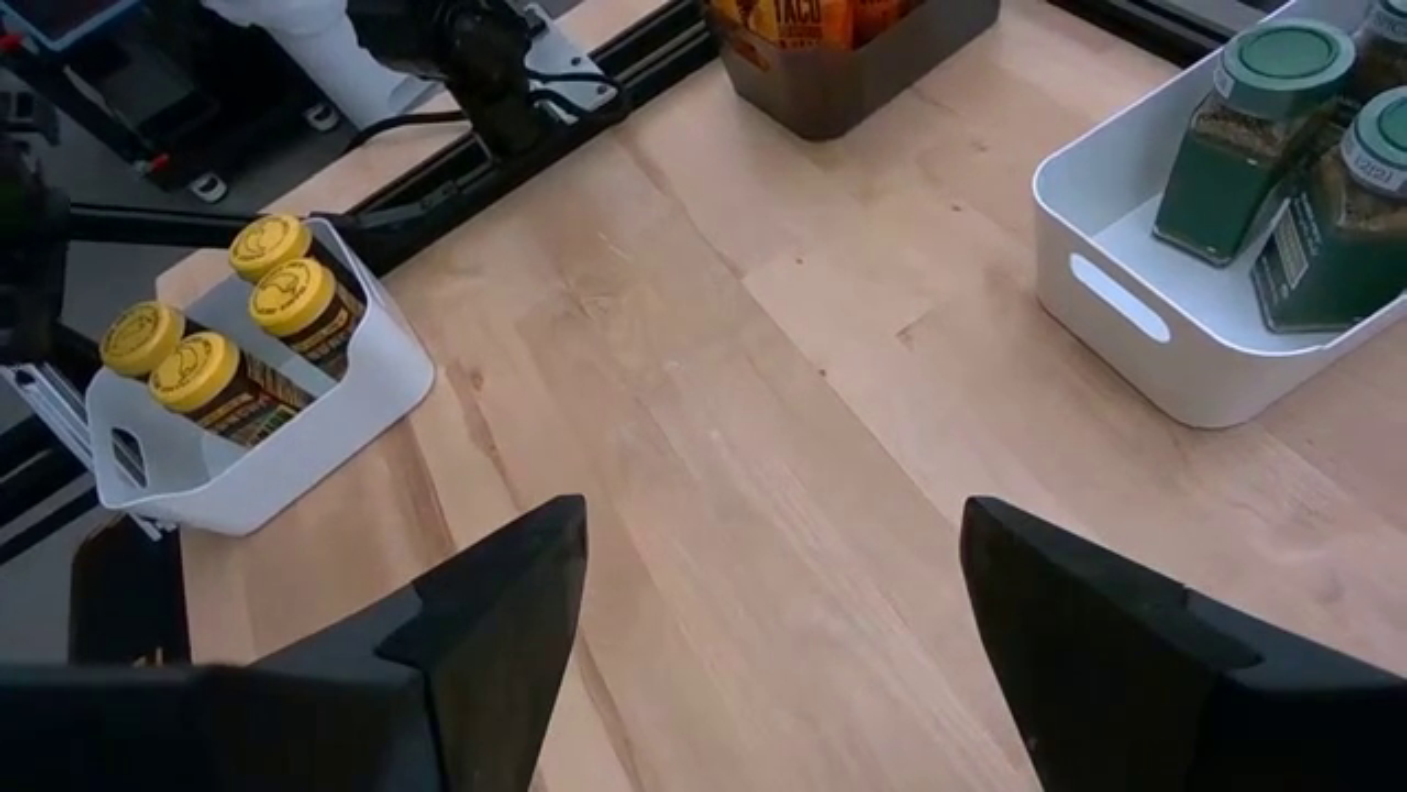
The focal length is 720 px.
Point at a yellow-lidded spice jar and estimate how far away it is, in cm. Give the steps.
Pixel: (216, 386)
Edge pixels: (205, 427), (251, 357)
Apparent size = √((251 - 205)² + (427 - 357)²) = 84 px
Real size ≈ 5.0 cm
Depth = focal length × real size / apparent size = 720 × 5.0 / 84 = 42.9 cm
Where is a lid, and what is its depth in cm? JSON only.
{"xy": [1287, 62], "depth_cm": 28.8}
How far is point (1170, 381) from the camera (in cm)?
32.2
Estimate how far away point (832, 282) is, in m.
0.439
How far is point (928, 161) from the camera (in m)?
0.464
